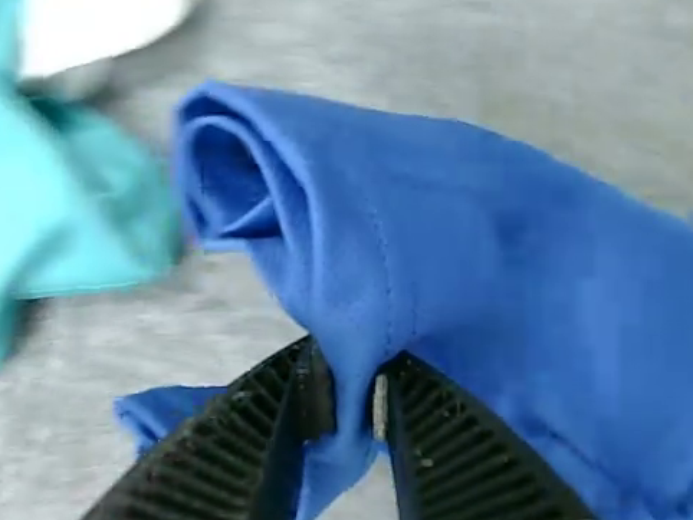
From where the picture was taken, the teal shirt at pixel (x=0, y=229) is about twenty-one centimetres away.
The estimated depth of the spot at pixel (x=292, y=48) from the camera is twenty-two centimetres.
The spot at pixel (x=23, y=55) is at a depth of twenty-one centimetres.
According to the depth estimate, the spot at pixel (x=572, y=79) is twenty-three centimetres from the camera.
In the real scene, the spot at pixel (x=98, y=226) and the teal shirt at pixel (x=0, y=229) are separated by three centimetres, point to point.
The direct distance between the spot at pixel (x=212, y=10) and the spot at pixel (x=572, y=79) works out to thirteen centimetres.
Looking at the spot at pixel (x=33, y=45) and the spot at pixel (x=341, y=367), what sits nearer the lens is the spot at pixel (x=341, y=367).
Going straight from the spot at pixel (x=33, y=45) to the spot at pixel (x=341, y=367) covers sixteen centimetres.
